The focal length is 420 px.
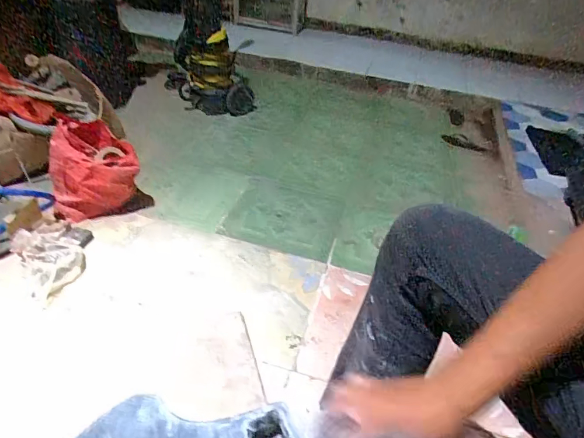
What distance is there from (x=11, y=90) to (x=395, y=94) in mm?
1660

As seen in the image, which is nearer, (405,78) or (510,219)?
(510,219)

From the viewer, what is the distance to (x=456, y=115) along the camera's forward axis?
7.512 ft

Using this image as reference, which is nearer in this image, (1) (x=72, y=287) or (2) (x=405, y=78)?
(1) (x=72, y=287)

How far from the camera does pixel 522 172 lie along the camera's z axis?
5.409ft

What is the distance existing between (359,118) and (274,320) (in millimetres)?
1278

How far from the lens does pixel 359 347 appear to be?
593 mm

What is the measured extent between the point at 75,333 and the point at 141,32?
2.081m

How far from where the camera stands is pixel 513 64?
220.4 centimetres

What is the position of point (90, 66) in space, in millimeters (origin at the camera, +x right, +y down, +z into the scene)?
(-925, -700, 1923)

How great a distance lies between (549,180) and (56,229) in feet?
5.736

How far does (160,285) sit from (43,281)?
294 mm

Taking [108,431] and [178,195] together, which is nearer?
[108,431]

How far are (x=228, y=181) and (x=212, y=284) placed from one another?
19.70 inches

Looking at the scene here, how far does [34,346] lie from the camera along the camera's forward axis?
1.010 meters

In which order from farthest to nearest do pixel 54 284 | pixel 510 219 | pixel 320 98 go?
1. pixel 320 98
2. pixel 510 219
3. pixel 54 284

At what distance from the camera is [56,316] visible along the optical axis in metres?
1.074

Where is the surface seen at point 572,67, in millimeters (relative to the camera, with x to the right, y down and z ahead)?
(1465, -793, 2188)

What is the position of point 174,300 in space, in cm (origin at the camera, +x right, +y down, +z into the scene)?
(-32.9, 22.9, 117.4)

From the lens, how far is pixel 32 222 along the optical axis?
3.936ft

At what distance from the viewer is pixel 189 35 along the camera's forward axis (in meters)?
1.774

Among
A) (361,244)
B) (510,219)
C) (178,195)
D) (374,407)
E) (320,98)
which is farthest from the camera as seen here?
(320,98)

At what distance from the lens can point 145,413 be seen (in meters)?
0.454
